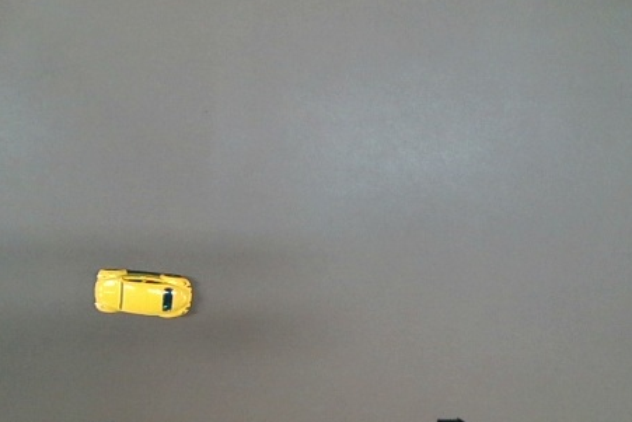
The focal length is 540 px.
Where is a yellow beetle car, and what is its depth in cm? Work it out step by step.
Pixel: (143, 295)
Opposite edges: (94, 289), (193, 297)
Size in the image = sqrt((193 - 94)^2 + (297 - 289)^2) = 99 px
Physical size ≈ 10.5 cm
Distance from the camera = focal length * physical size / size in the image = 540 * 10.5 / 99 = 57.3 cm
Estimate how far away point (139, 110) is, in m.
0.597
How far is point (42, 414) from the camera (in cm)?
62.4
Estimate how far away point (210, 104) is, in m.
0.596
